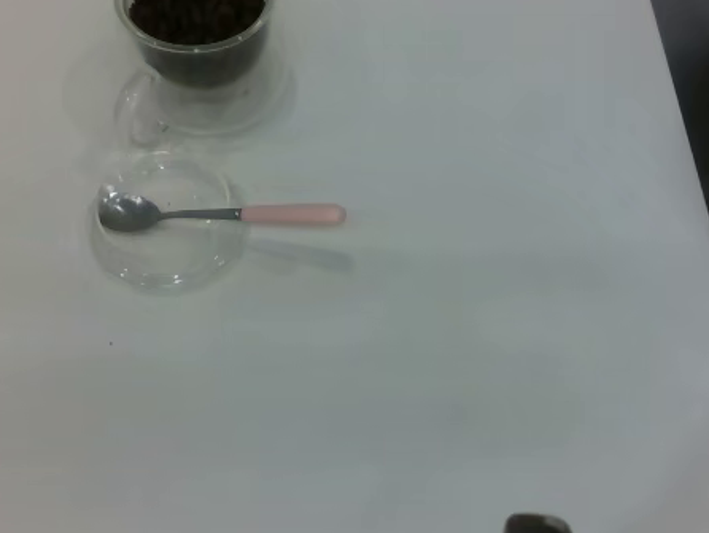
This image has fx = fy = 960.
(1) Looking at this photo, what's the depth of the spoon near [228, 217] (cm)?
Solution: 54.4 cm
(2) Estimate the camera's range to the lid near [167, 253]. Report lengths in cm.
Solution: 53.1 cm
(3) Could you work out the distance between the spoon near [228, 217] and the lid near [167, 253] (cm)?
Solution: 4.0 cm
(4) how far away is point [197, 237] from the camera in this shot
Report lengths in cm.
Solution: 53.8 cm
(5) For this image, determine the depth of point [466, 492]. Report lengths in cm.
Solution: 47.2 cm
